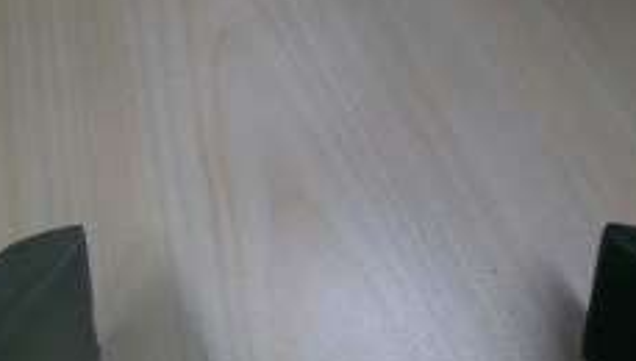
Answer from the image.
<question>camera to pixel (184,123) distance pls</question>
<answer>Approx. 125 mm</answer>
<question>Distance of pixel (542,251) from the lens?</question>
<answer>Approx. 112 mm</answer>
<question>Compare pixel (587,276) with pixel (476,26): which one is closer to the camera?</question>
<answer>Pixel (587,276)</answer>
